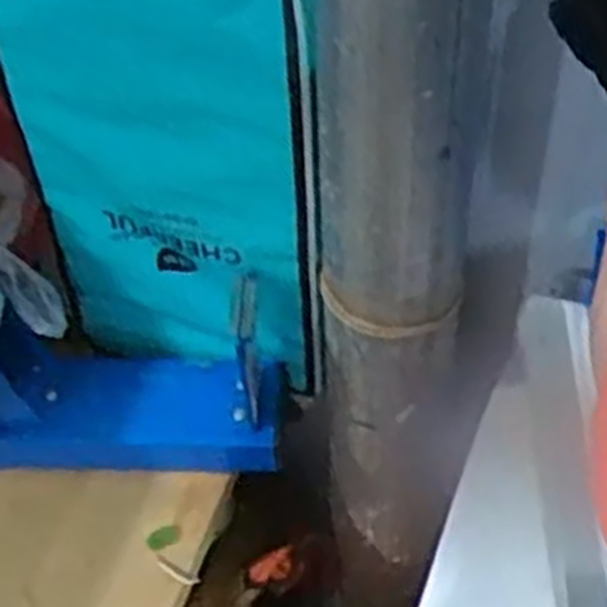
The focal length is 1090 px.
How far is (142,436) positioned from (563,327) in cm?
24.3

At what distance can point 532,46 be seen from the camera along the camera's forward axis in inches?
20.63

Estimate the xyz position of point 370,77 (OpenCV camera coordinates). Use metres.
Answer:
(0.028, -0.092, 0.449)

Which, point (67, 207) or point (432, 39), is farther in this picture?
point (67, 207)

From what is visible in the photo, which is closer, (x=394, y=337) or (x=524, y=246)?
(x=394, y=337)

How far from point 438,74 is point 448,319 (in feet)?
0.562

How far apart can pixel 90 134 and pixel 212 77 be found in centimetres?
8.6

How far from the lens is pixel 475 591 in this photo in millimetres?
526

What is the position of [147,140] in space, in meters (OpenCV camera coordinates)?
(-0.073, -0.077, 0.534)

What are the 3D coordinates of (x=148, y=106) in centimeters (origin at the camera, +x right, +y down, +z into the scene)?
(-7.0, -9.0, 51.4)

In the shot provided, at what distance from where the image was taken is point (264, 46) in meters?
0.467

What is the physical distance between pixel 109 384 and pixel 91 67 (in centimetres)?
21.4

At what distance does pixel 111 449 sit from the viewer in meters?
0.620

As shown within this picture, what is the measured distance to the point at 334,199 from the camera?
51.8cm

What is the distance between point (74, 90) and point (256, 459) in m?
0.231

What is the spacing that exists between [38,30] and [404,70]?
168mm

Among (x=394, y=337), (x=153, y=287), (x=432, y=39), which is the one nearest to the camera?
(x=432, y=39)

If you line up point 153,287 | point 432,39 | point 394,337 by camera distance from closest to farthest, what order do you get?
point 432,39, point 394,337, point 153,287

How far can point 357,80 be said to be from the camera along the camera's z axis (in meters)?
0.455

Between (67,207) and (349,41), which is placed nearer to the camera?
(349,41)

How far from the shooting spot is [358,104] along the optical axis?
464 mm

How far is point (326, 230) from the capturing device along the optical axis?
545mm

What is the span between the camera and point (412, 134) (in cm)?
46.4
